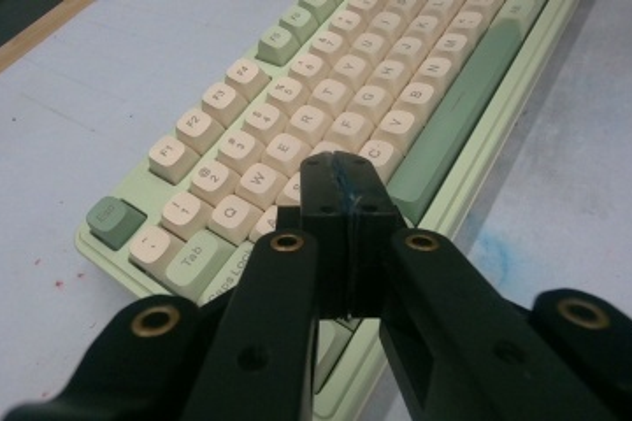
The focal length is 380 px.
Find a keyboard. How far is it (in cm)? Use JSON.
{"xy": [390, 81], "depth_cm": 17.9}
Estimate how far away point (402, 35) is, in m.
0.199
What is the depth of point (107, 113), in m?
0.264
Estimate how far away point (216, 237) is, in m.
0.151
